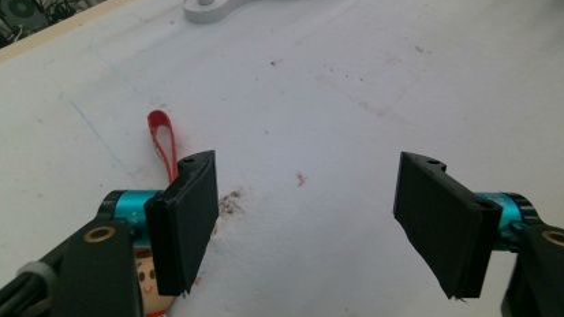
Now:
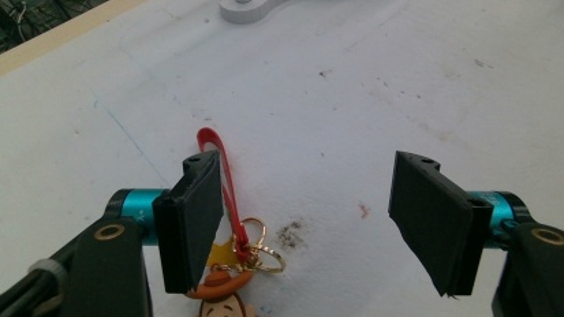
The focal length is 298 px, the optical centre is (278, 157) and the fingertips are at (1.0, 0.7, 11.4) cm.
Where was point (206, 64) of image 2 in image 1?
[167, 59]
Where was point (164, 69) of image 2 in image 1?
[128, 64]
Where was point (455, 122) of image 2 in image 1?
[393, 100]
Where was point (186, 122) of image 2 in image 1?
[143, 108]
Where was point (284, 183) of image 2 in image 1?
[228, 158]
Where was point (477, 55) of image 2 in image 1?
[418, 43]
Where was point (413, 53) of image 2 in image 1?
[359, 43]
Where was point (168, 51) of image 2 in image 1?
[133, 49]
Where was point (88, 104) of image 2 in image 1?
[53, 97]
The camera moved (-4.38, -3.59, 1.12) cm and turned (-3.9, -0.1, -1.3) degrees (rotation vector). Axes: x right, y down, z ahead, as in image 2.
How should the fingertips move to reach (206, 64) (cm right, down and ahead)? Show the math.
Match in image 1: (167, 59)
Lens distortion: small
With the camera's turn undone = (167, 59) rotated by (3.9, 0.1, 1.3) degrees = (167, 33)
Parallax in x = 167 - 206 = -39 px
Pixels from centre = 167 - 278 = -111 px
Depth = (focal length * move right - pixels from centre * move ahead) / parallax = (298 * (-4.38) - (-111) * 1.12) / (-39) = (-1305.24 - (-124.32)) / (-39) = -1180.92 / (-39) = 30.3 cm
Right of the camera = (x - centre x) * depth / focal length = (206 - 278) * 30.3 / 298 = -7.3 cm
Down from the camera = (y - centre y) * depth / focal length = (64 - 157) * 30.3 / 298 = -9.5 cm
Offset = (right, down, depth) - fingertips = (-7.3, -9.5, 30.3) - (1.0, 0.7, 11.4) = (-8.3, -10.2, 18.9) cm
Between the fingers? no
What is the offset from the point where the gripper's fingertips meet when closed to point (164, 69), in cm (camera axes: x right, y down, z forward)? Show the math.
Match in image 1: (128, 64)
Lens distortion: small
With the camera's turn undone = (128, 64) rotated by (3.9, 0.1, 1.3) degrees = (127, 38)
Parallax in x = 127 - 164 = -37 px
Pixels from centre = 127 - 278 = -151 px
Depth = (focal length * move right - pixels from centre * move ahead) / parallax = (298 * (-4.38) - (-151) * 1.12) / (-37) = (-1305.24 - (-169.12)) / (-37) = -1136.12 / (-37) = 30.7 cm
Right of the camera ~ -11.9 cm
Down from the camera ~ -9.2 cm
Offset = (right, down, depth) - fingertips = (-11.9, -9.2, 30.7) - (1.0, 0.7, 11.4) = (-12.9, -9.9, 19.3) cm
Between the fingers? no
